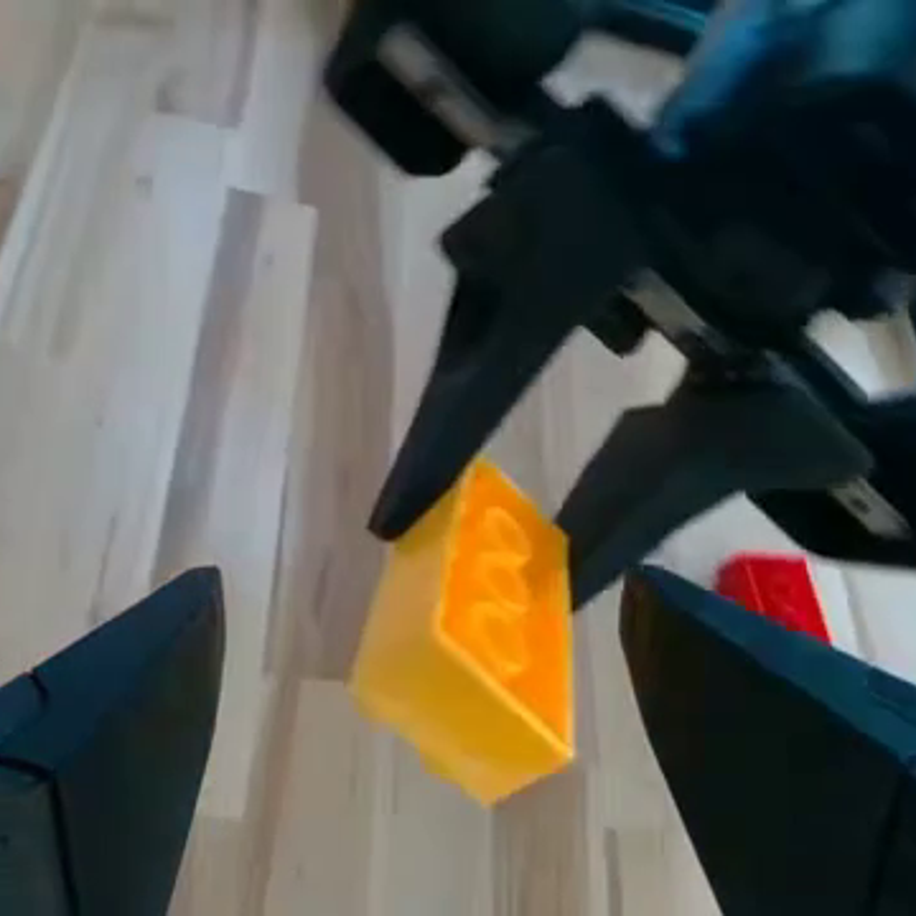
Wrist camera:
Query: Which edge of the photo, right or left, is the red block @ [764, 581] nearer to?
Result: right
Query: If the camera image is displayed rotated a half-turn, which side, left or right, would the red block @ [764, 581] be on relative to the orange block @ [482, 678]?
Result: left
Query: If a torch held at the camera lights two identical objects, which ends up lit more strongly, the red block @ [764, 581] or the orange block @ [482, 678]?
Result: the orange block
